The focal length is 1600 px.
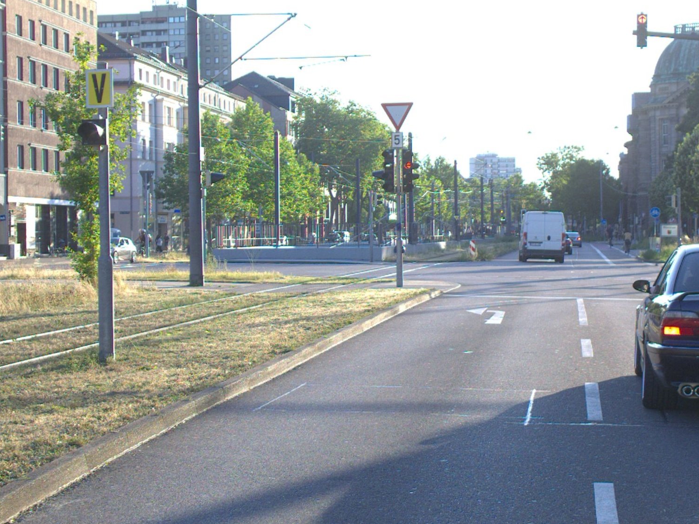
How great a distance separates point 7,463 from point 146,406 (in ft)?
10.2

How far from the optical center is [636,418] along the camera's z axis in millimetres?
13063

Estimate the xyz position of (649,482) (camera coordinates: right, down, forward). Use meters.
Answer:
(1.83, 1.34, 9.78)

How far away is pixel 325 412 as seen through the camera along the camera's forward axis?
13063 millimetres

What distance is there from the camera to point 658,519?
335 inches

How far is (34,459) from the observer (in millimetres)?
9579

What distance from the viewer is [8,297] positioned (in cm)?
3254

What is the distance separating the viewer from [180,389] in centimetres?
1399

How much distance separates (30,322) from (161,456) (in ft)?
51.0

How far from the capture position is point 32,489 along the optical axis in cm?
853

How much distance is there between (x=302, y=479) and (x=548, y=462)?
1855mm

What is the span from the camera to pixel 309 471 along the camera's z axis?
393 inches

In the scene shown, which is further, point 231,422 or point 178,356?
point 178,356

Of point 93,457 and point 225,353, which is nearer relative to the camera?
point 93,457

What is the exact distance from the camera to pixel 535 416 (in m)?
13.0

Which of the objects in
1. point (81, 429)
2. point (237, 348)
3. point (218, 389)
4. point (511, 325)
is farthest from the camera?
point (511, 325)

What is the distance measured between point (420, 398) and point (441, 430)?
2.09 m

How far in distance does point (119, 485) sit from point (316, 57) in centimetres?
3184

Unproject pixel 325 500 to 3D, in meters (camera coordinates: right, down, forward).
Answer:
(-0.14, 1.33, 8.94)

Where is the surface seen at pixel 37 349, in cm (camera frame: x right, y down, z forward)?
(-395, 109, 2018)

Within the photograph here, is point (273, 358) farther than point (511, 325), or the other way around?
point (511, 325)

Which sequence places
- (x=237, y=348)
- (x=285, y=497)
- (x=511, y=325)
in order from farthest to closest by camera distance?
(x=511, y=325), (x=237, y=348), (x=285, y=497)

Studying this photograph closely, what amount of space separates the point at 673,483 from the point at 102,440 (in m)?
3.70
